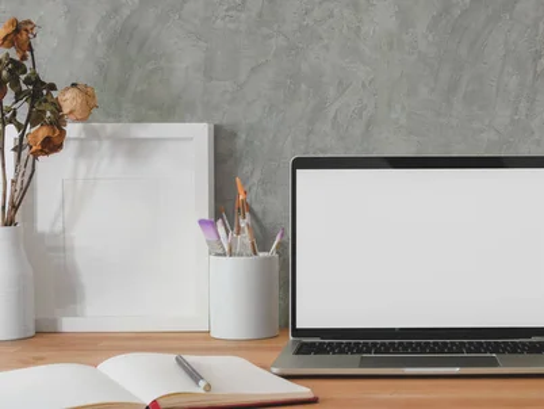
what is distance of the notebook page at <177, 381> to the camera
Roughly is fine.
About 1.2 m.
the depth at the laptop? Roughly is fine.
About 1.4 m.
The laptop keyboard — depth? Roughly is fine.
About 1.4 m.
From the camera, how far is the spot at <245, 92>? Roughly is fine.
About 1.5 m.
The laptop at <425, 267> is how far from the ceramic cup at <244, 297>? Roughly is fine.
About 0.2 m.
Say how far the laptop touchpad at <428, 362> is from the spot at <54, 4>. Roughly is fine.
About 0.6 m.
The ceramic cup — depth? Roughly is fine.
About 1.4 m.
